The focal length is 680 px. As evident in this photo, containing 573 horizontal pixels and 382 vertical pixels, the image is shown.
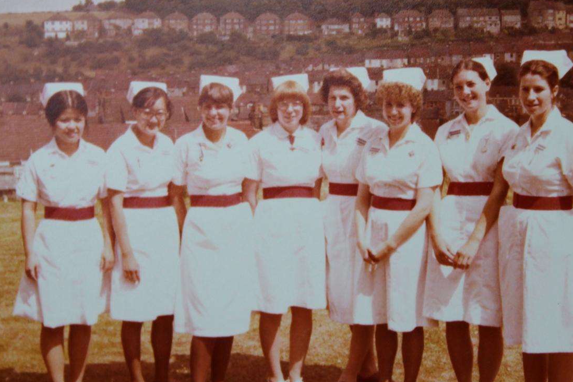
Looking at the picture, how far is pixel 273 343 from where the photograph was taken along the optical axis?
5058 mm

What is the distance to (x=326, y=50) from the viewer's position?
13337mm

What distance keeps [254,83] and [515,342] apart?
593 centimetres

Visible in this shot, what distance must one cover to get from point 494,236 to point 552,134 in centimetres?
77

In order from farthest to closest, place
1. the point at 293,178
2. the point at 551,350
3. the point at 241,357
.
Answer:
1. the point at 241,357
2. the point at 293,178
3. the point at 551,350

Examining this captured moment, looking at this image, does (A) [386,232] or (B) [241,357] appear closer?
(A) [386,232]

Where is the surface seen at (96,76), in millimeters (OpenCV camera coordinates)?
(-5533, -3326, 19760)

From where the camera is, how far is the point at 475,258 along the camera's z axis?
4495mm

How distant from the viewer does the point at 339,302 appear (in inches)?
196

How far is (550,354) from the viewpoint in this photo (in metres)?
4.30

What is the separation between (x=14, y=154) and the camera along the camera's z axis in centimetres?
1808

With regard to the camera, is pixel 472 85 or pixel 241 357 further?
pixel 241 357

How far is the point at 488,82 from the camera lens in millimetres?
4617

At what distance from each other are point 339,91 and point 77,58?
20.2 m

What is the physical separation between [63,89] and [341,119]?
198 centimetres

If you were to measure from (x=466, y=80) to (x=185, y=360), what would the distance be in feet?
11.6

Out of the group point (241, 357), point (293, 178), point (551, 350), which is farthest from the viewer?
point (241, 357)

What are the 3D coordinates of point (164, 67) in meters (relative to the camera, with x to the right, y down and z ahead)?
(-3.51, -3.54, 19.44)

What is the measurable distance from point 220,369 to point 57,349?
114 cm

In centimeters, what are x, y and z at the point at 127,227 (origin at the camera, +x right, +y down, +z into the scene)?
(-111, 26, 472)

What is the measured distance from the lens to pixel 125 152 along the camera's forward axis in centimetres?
471

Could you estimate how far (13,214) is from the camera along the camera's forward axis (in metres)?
14.4

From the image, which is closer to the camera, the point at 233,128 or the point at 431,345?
the point at 233,128
